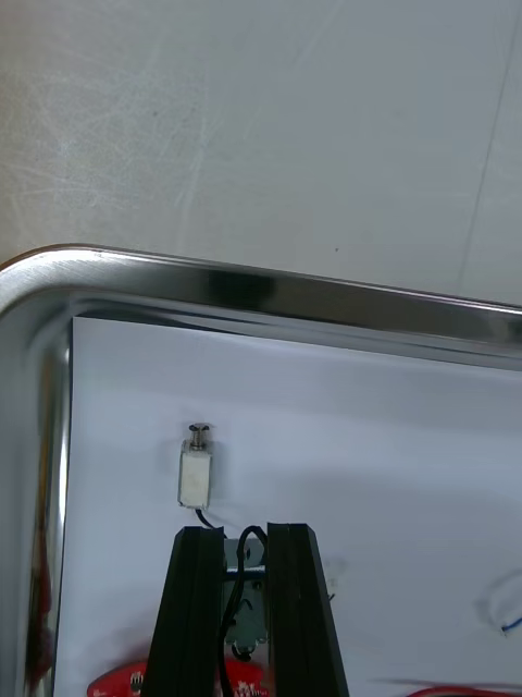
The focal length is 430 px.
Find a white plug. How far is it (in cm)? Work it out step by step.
Position in the image: (194, 477)
Edge pixels: (192, 508), (198, 424)
Span in pixels = √((198 - 192)² + (508 - 424)²) = 84 px
Actual span ≈ 2.8 cm
Depth = focal length · actual span / span in pixels = 430 · 2.8 / 84 = 14.3 cm
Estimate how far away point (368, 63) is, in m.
0.133
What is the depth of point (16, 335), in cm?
12.7
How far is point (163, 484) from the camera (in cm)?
15.4
